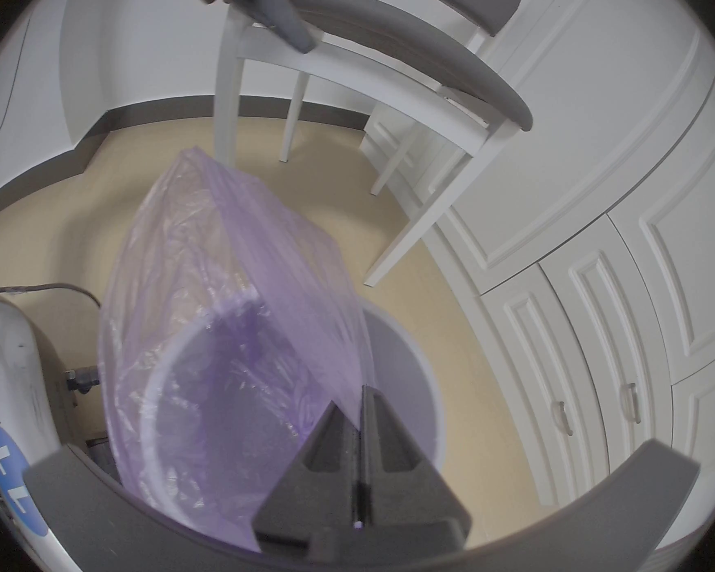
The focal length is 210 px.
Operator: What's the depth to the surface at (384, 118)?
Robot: Around 66 cm.
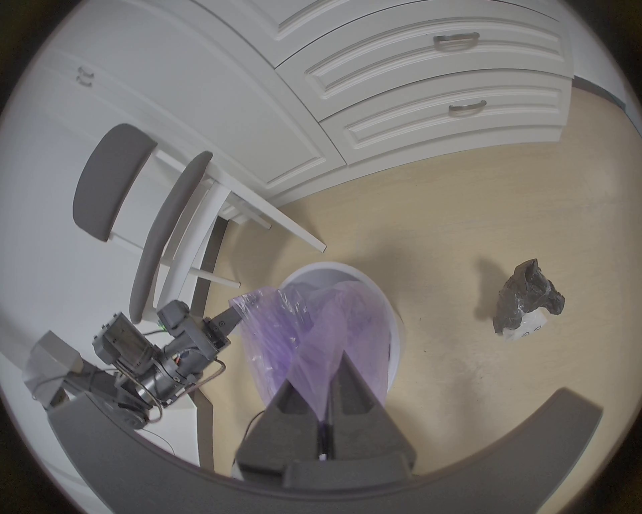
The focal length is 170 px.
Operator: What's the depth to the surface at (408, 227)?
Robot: Around 44 cm.
